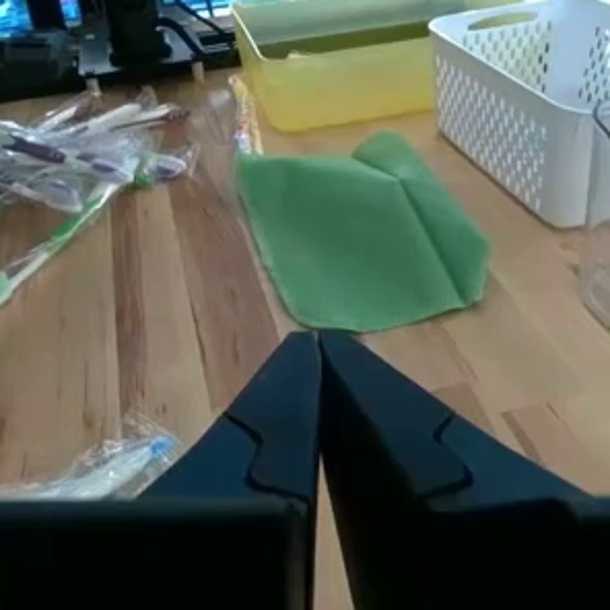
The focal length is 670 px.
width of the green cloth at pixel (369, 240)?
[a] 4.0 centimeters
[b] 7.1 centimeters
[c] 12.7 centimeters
c
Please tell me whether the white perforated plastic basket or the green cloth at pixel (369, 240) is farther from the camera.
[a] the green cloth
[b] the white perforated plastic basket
b
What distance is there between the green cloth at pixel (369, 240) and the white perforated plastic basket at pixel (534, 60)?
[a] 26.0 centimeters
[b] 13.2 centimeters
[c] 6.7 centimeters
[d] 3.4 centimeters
a
